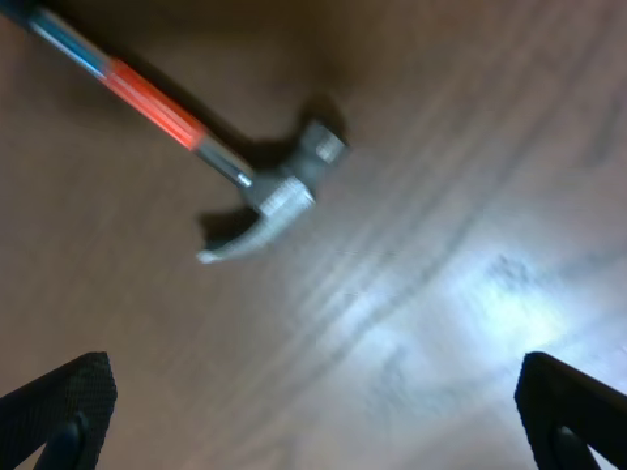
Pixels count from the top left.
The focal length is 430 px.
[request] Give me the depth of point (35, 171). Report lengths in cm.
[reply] 16.0 centimetres from the camera.
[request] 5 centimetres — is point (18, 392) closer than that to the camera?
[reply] No
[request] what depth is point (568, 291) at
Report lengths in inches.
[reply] Estimated at 6.5 inches.
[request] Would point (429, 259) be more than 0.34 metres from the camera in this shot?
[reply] No
